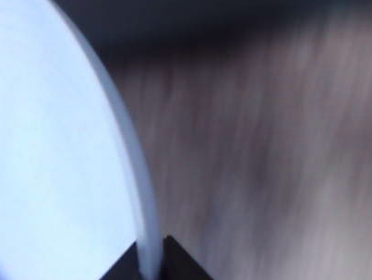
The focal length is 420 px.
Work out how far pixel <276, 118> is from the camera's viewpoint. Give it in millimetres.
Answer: 159 millimetres
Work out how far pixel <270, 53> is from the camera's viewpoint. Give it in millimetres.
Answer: 160 millimetres
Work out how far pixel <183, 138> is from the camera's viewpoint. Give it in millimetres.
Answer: 182 millimetres
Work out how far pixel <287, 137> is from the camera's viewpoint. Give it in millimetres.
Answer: 157 millimetres
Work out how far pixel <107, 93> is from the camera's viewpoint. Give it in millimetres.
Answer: 94 millimetres
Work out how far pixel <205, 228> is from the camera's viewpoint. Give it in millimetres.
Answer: 177 millimetres
